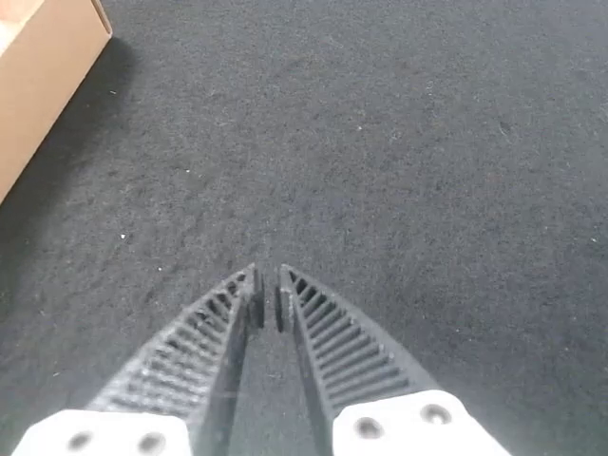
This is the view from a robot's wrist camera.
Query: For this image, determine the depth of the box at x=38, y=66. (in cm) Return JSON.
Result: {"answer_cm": 21.3}
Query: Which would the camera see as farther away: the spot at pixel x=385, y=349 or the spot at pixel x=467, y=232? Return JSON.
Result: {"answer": "spot at pixel x=467, y=232"}
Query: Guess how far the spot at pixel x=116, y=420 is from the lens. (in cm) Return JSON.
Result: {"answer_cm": 7.8}
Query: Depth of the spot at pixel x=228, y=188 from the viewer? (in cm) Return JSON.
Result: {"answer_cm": 21.3}
